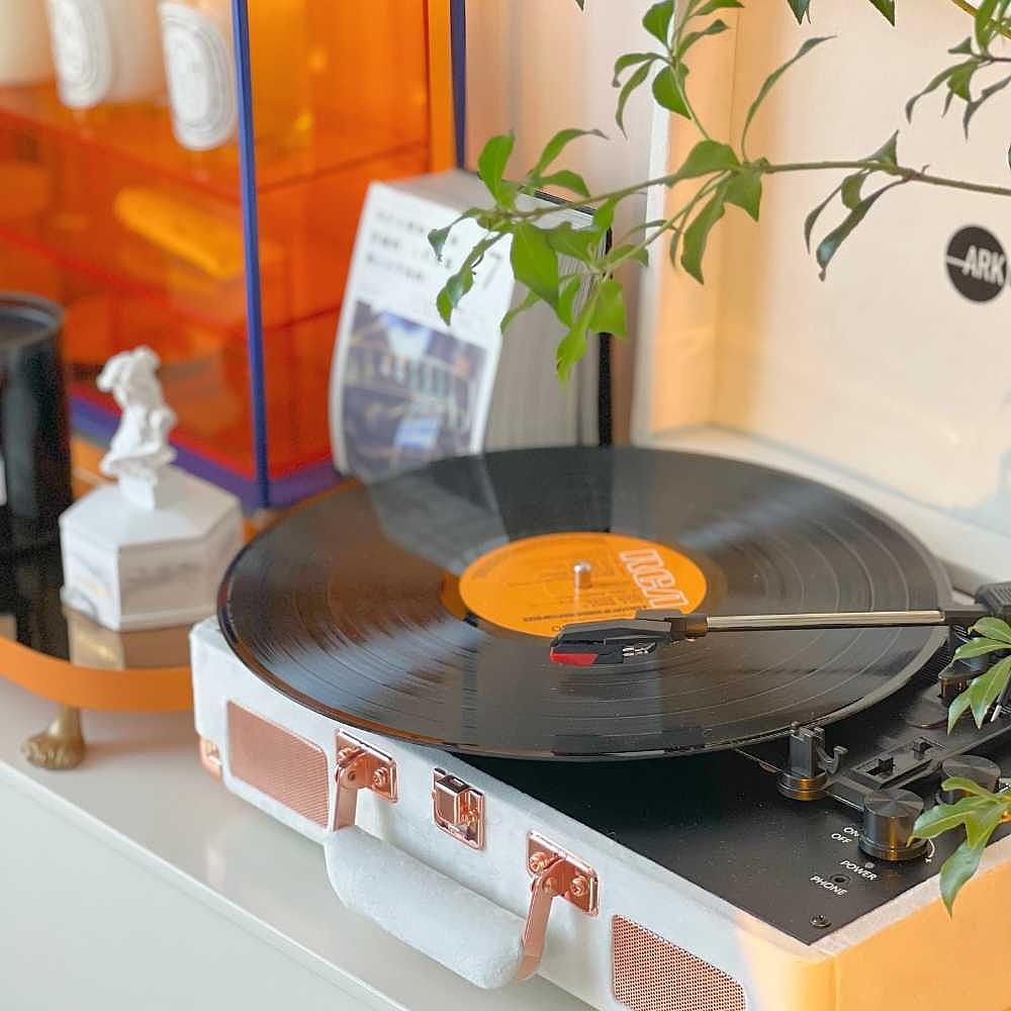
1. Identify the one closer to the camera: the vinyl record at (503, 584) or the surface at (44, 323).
The vinyl record at (503, 584) is closer to the camera.
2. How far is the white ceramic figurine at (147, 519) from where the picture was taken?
The camera is 119.7 cm from the white ceramic figurine at (147, 519).
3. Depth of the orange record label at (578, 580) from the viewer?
Estimated at 110.4 cm.
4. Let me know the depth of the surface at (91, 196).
Estimated at 146.0 cm.
